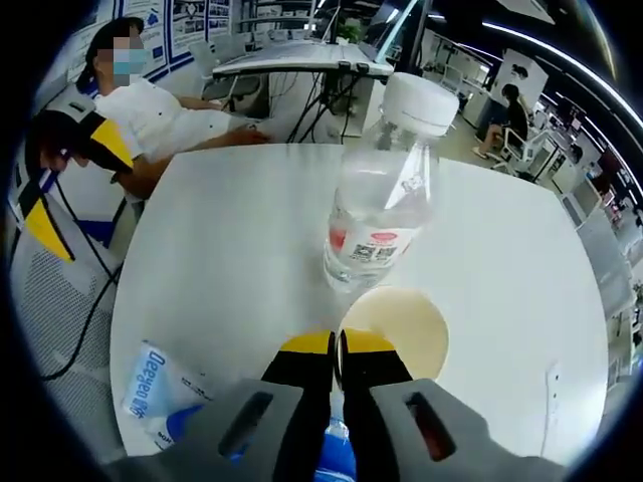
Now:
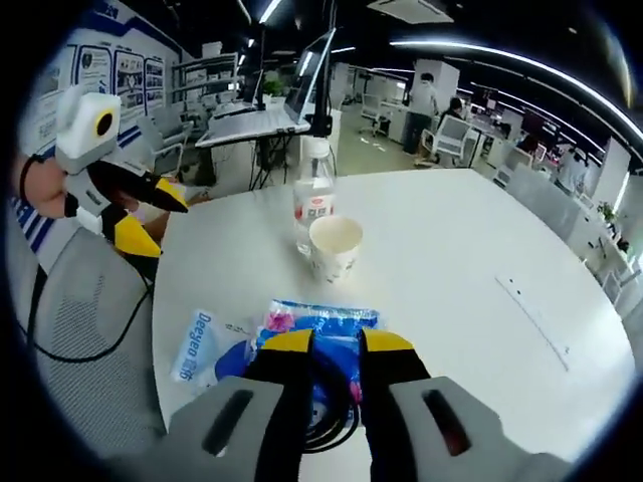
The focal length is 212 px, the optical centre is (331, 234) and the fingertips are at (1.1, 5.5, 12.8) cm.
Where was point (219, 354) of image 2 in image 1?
[172, 408]
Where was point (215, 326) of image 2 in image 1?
[169, 374]
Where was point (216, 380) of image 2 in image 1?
[167, 430]
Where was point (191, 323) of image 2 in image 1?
[139, 363]
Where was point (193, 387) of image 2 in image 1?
[144, 427]
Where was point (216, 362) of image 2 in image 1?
[168, 414]
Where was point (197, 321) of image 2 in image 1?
[147, 362]
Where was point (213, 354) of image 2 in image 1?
[167, 403]
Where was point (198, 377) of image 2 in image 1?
[150, 419]
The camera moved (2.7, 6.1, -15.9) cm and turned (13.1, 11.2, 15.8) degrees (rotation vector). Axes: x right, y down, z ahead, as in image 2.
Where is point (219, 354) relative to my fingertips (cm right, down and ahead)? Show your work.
Same point in image 1: (172, 408)
Lens distortion: too large to triangulate
Estimated depth ~ 18.9 cm
Right of the camera ~ -12.8 cm
Down from the camera ~ 13.8 cm
From the fingertips = (right, down, depth) - fingertips = (-12.8, 13.8, 18.9) - (1.1, 5.5, 12.8) = (-13.9, 8.3, 6.1) cm
Would the fingertips close on that exact spot? no
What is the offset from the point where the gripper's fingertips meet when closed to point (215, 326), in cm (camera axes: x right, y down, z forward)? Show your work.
Same point in image 1: (169, 374)
Lens distortion: too large to triangulate
Estimated depth ~ 21.1 cm
Right of the camera ~ -14.0 cm
Down from the camera ~ 11.2 cm
From the fingertips = (right, down, depth) - fingertips = (-14.0, 11.2, 21.1) - (1.1, 5.5, 12.8) = (-15.1, 5.7, 8.3) cm
Would the fingertips close on that exact spot? no
